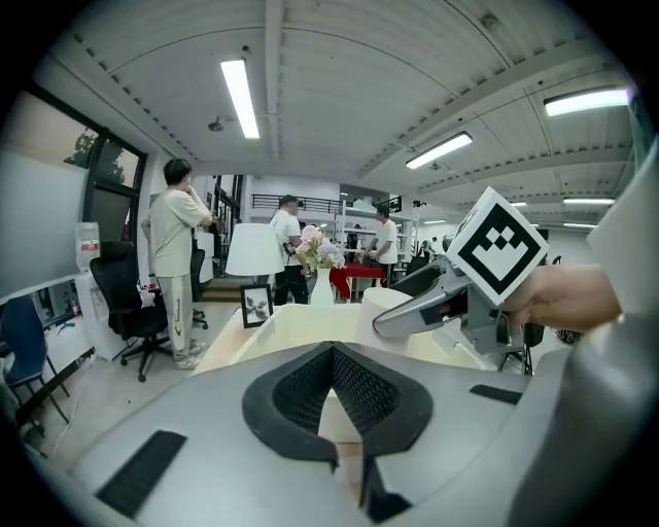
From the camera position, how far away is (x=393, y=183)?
362.8 cm

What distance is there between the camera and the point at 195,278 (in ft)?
5.15

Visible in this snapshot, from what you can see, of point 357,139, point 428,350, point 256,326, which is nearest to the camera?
point 428,350

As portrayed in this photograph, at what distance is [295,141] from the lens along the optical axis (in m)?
2.24

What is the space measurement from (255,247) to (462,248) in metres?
0.52

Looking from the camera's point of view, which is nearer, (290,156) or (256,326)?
(256,326)

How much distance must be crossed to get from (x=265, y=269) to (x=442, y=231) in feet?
19.61

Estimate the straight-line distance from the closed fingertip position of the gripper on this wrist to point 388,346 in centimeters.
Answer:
10.2

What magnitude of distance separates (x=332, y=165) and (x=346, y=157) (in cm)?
44.8

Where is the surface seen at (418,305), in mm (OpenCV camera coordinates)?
(86, 39, 136)

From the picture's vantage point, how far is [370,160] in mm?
2771

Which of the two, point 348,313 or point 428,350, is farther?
point 348,313

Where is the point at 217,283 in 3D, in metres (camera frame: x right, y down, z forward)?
(-2.349, 0.394, 2.864)

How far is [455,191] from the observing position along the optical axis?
10.637ft

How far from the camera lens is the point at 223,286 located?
2777mm

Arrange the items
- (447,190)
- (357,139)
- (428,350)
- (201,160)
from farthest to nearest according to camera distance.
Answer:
(447,190) → (201,160) → (357,139) → (428,350)

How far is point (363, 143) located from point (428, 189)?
7.895 feet

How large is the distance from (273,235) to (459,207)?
5911 millimetres

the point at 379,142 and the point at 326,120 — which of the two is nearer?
the point at 326,120

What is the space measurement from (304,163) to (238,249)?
337.6 cm

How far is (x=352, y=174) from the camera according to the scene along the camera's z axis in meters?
3.35

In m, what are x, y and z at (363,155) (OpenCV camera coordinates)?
(0.676, -2.136, 2.646)

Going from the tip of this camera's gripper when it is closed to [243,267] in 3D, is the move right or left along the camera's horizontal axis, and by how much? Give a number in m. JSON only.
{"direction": "left", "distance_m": 0.282}

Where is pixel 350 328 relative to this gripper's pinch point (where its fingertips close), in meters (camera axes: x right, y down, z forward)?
(0.046, 0.111, 0.270)

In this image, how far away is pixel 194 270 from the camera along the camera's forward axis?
1.57 metres

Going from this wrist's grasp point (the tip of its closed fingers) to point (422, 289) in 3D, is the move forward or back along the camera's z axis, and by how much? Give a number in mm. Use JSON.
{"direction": "forward", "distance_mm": 110}

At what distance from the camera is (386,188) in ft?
11.90
